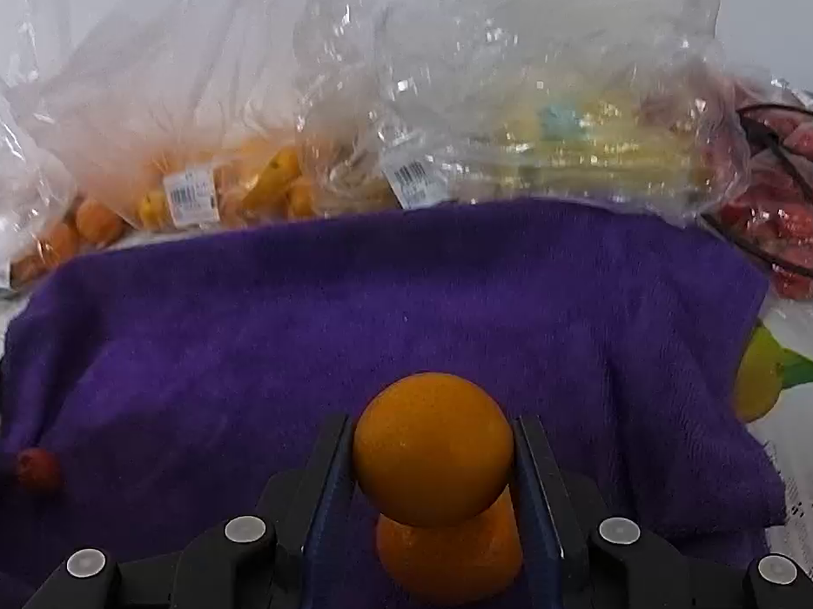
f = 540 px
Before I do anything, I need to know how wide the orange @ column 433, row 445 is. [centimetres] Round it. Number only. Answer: 3
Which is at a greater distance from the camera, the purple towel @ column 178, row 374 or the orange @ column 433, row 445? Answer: purple towel
